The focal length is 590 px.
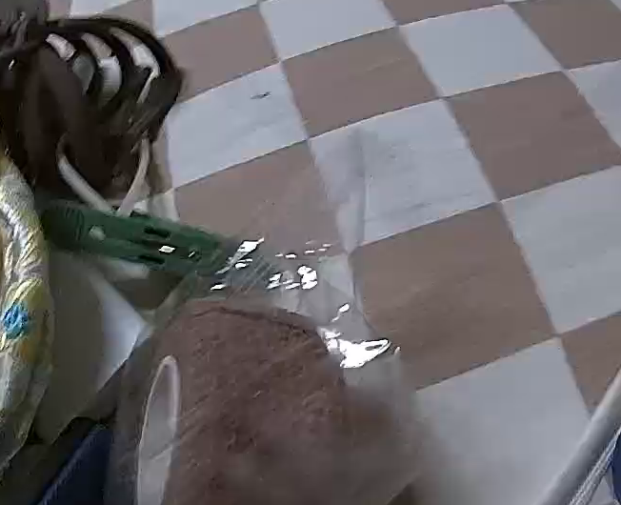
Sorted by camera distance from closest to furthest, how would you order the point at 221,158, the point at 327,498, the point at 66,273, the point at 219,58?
the point at 327,498, the point at 66,273, the point at 221,158, the point at 219,58

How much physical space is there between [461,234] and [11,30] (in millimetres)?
137

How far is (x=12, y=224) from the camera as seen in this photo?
103mm

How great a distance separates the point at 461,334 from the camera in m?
0.122

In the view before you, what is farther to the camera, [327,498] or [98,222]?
[98,222]

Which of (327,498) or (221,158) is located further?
(221,158)

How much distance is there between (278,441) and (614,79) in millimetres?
141

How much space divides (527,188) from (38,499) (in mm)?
126

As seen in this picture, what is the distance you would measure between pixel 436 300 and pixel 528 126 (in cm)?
5.8

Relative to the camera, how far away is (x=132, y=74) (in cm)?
17.7

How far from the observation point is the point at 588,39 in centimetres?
16.4

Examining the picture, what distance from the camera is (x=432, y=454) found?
0.109 meters

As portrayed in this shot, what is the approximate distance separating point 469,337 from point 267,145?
77 millimetres

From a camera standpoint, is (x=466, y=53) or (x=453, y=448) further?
(x=466, y=53)

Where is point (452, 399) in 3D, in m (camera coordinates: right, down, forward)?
(0.029, 0.030, 0.114)

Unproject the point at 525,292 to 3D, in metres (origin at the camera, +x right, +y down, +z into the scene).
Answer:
(0.047, 0.009, 0.124)

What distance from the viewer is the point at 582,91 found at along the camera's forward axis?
15.3 cm

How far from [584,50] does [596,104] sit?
2.5 centimetres

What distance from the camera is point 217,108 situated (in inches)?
6.83

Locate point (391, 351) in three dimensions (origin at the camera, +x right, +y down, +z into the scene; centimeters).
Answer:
(1.7, 2.1, 12.2)

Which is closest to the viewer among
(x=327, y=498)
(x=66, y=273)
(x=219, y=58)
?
(x=327, y=498)

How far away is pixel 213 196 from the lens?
154mm

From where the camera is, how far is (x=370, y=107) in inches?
6.36
